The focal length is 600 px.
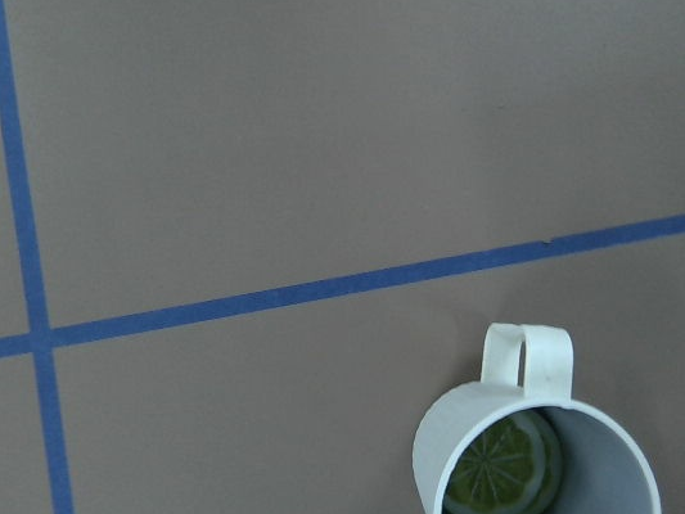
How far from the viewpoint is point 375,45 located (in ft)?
1.075

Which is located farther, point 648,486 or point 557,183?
point 557,183

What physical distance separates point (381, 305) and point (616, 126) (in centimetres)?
16.2

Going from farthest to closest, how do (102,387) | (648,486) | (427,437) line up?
(102,387) > (427,437) > (648,486)

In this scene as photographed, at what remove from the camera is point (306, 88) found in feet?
1.068

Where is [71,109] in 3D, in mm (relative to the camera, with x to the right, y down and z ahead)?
(-143, -78, 325)

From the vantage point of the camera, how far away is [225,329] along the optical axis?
313mm

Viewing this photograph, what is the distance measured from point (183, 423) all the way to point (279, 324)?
0.070m

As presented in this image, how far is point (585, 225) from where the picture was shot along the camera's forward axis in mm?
317

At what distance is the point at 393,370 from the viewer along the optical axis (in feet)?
1.019

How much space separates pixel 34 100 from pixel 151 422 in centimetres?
18.0

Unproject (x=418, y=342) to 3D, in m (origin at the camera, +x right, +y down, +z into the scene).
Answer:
(0.040, 0.045, 0.312)

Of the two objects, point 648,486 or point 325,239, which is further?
point 325,239

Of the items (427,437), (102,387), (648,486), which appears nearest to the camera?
(648,486)

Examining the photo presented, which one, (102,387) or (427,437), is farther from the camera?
(102,387)

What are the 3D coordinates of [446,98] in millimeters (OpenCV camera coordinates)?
(57, -86, 325)

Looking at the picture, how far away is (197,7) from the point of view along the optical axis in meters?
0.330

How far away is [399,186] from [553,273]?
94 millimetres

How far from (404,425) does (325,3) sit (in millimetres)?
231

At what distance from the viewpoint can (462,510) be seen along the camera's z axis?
11.25 inches

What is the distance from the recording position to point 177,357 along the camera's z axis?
0.312 m

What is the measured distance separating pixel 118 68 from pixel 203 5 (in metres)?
0.057

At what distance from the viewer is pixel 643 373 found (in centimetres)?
31.0
